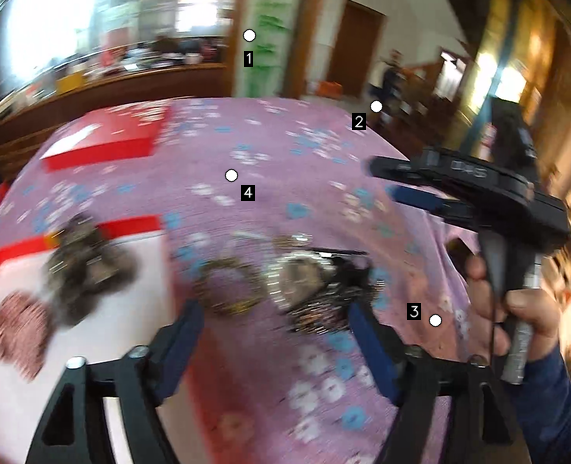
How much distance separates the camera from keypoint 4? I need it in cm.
33.1 cm
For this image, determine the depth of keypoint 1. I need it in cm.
67.0 cm
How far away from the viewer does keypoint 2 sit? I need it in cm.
256.4 cm
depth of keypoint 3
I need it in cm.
22.0 cm
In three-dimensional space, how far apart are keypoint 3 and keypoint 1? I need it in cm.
99.8 cm
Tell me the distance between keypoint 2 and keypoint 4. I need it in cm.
295.4 cm
